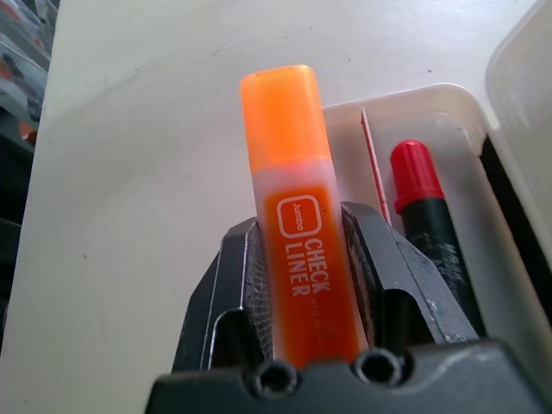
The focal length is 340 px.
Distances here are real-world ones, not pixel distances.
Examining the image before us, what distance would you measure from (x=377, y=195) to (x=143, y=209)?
0.12 metres

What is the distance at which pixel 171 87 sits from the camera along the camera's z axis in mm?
216

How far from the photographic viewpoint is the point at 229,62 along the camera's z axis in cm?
21.7

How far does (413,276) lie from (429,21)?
7.88 inches

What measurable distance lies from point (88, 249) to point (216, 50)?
0.15m

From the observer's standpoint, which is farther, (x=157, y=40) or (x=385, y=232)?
(x=157, y=40)

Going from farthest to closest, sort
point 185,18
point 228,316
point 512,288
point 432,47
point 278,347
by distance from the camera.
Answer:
point 185,18, point 432,47, point 512,288, point 278,347, point 228,316

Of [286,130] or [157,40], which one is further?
[157,40]

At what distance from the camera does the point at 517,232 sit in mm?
133

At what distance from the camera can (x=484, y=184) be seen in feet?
0.48

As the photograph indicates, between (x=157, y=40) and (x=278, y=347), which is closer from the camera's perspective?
(x=278, y=347)

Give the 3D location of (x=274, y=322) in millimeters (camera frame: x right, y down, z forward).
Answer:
(1, 30, 87)

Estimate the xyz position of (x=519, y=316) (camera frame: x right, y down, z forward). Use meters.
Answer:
(0.091, 0.040, 0.123)

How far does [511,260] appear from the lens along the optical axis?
0.13 meters

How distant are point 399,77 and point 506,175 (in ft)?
0.26

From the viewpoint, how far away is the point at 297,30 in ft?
0.72

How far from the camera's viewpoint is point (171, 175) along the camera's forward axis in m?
0.18

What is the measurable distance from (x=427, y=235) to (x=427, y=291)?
0.238ft

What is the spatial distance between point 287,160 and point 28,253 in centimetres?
16.1

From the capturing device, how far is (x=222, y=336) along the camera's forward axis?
0.06 meters

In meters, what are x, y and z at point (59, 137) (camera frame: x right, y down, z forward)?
(-0.134, -0.044, 0.214)

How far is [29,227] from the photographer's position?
185 mm

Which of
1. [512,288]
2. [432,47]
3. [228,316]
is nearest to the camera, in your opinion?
[228,316]
